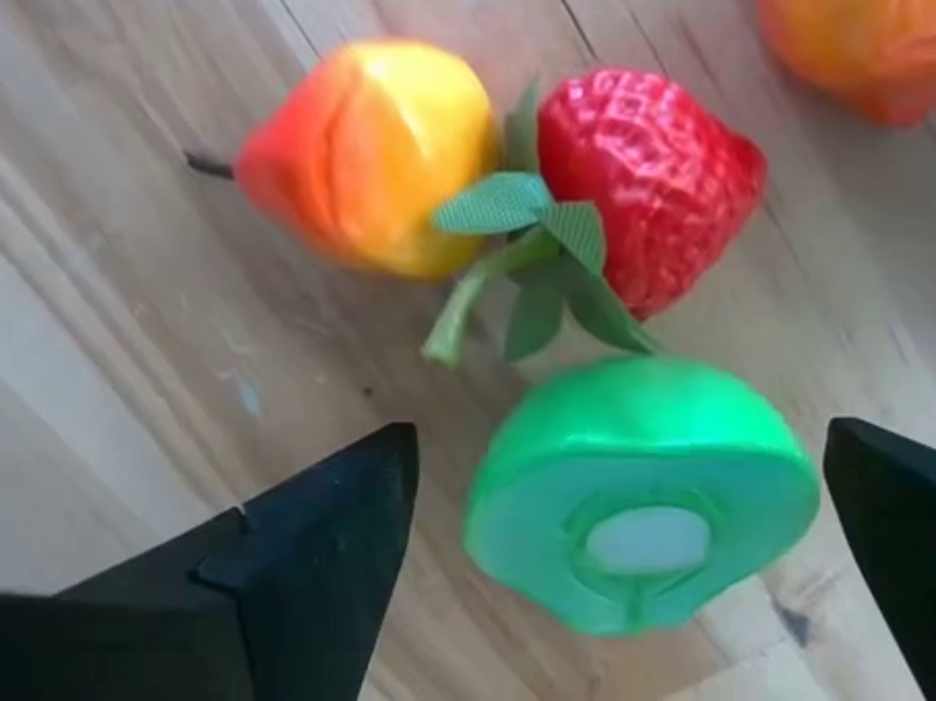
Prompt: Panning a tight window horizontally from the orange fruit seen at column 899, row 21 toward the yellow-orange pear seen at column 362, row 154: is that a pan to the left or right?
Response: Left

Prompt: If the strawberry seen at column 651, row 172 is the target, which direction of camera turn would correct the aim, right or left?
Response: Right

Prompt: After a 90-degree clockwise rotation of the image, is the orange fruit seen at column 899, row 21 positioned below or above the yellow-orange pear seen at column 362, row 154?
Response: Below

Prompt: If the items were numbered upward starting from the bottom of the picture, which of the strawberry seen at column 651, row 172 or the orange fruit seen at column 899, row 21 gets the smaller number?
Response: The strawberry

